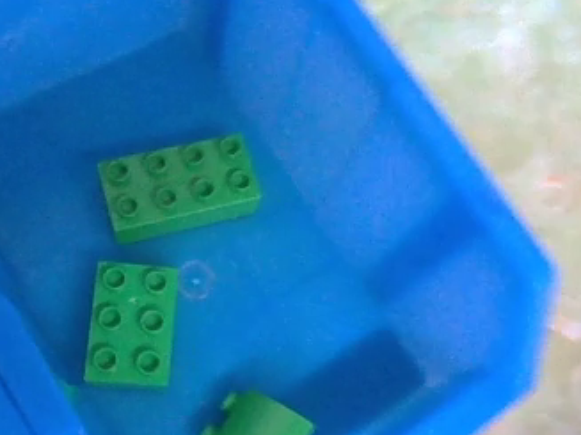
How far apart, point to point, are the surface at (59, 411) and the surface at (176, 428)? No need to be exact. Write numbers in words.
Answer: Eleven centimetres
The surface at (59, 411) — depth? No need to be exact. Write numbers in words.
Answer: Seventeen centimetres
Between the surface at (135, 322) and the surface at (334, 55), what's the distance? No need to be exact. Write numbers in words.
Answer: Thirteen centimetres
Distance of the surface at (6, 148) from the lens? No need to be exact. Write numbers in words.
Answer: Thirty-one centimetres
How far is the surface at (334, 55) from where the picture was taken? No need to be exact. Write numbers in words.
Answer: Twenty-five centimetres
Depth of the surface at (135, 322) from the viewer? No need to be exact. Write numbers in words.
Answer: Twenty-seven centimetres
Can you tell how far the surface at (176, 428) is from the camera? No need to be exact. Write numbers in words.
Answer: Twenty-eight centimetres
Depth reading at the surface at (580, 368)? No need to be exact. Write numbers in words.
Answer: Thirty-three centimetres
